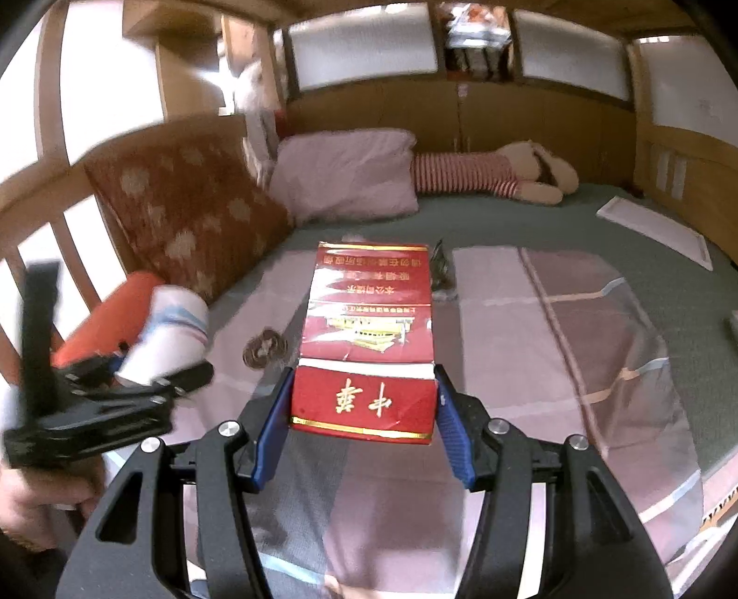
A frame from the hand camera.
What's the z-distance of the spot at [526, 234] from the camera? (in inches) 25.0 in or so.
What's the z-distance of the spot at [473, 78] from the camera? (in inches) 40.1 in or so.
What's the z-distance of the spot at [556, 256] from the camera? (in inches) 20.3 in or so.
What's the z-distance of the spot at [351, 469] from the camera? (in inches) 10.0 in or so.
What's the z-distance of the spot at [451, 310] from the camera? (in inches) 17.2 in or so.
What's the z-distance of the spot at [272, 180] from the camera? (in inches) 33.8 in or so.
